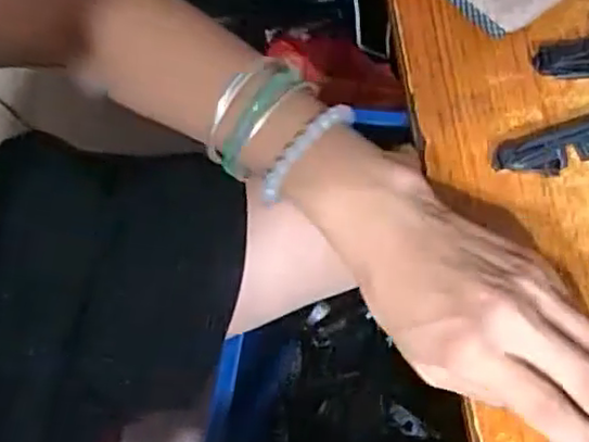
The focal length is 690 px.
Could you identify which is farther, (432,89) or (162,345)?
(162,345)

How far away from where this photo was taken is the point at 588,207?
0.329 meters

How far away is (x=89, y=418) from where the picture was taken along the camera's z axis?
0.521 meters

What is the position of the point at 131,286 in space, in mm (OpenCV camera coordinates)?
(-108, 42, 507)

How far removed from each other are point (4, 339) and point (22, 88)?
60.2 cm

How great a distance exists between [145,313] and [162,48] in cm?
23.4

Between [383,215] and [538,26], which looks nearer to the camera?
[383,215]

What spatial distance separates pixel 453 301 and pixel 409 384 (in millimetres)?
564

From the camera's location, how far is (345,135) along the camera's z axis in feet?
1.051

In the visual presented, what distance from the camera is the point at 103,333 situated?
513mm

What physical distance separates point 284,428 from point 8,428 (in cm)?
37.4

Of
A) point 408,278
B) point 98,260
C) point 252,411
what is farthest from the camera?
point 252,411

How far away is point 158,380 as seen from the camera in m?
0.524

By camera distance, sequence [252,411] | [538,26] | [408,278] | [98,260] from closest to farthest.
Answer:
1. [408,278]
2. [538,26]
3. [98,260]
4. [252,411]

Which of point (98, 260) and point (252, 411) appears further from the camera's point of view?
point (252, 411)

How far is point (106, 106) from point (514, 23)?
0.770m

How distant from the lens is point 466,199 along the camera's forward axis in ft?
1.115

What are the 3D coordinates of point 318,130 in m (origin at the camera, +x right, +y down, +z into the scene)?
(0.011, -0.042, 0.316)

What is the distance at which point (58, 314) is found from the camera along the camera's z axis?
50.5 centimetres

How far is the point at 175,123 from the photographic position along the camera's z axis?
1.186 ft

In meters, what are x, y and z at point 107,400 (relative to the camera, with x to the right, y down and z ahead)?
(-0.124, 0.121, 0.523)

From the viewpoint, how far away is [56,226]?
491 mm

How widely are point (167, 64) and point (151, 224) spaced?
0.589ft
